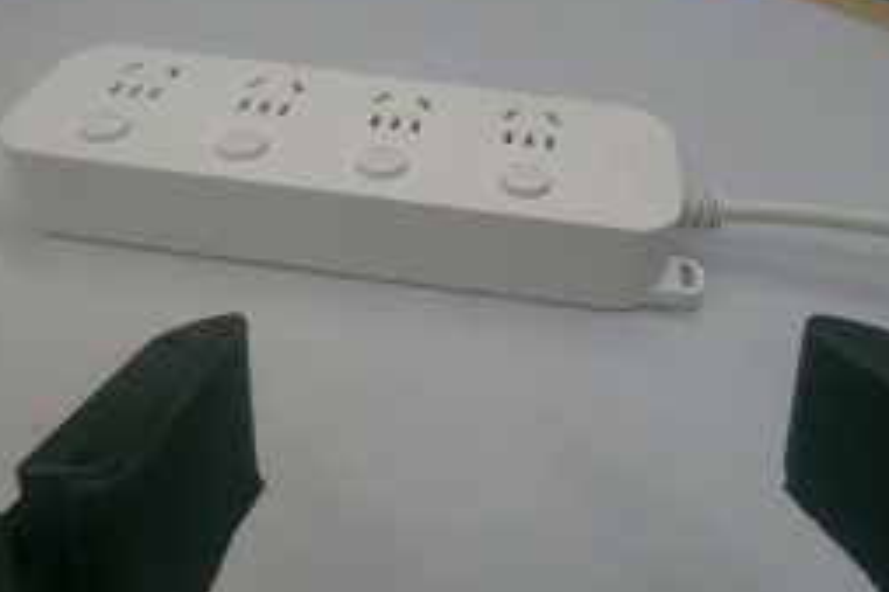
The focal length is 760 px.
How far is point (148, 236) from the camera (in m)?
0.230
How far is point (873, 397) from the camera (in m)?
0.083
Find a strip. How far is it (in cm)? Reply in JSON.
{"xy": [344, 169], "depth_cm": 21.8}
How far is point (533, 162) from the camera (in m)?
0.225
